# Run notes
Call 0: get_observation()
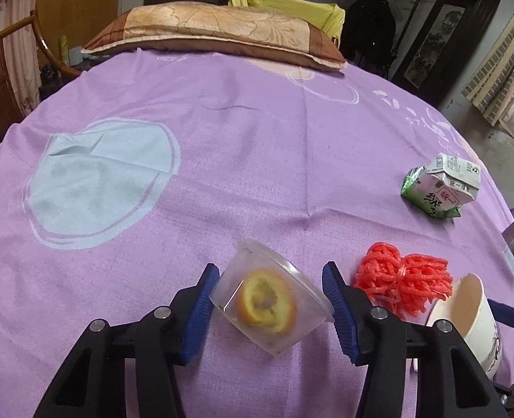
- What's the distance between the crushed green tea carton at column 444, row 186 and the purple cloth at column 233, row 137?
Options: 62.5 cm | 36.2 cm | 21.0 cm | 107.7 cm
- 21.0 cm
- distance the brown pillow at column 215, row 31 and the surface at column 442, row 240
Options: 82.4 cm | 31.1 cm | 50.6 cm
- 50.6 cm
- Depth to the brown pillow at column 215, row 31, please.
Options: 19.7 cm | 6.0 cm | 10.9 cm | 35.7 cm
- 35.7 cm
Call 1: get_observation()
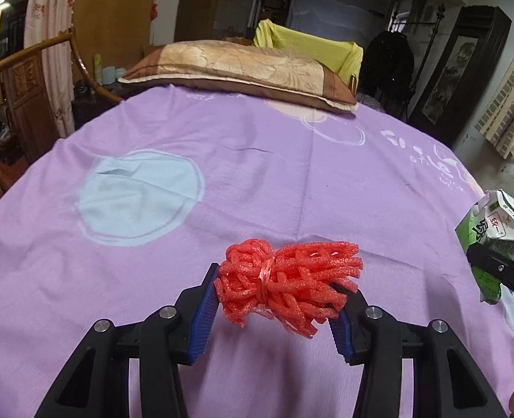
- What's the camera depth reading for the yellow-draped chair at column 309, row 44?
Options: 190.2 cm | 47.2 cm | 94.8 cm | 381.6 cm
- 94.8 cm
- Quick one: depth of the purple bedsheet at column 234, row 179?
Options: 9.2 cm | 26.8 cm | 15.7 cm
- 26.8 cm
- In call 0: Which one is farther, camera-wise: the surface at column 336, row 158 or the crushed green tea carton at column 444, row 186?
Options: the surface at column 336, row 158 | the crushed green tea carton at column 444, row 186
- the surface at column 336, row 158
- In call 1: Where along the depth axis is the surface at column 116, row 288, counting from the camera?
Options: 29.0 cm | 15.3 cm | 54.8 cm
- 15.3 cm
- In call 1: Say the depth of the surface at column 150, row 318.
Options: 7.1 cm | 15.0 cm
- 7.1 cm
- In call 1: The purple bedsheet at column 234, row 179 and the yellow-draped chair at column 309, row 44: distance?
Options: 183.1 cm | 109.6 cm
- 109.6 cm
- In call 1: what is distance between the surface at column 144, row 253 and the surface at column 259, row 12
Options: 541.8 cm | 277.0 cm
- 541.8 cm
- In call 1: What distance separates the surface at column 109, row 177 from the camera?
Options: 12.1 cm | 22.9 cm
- 22.9 cm
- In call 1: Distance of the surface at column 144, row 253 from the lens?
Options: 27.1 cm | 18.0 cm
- 18.0 cm
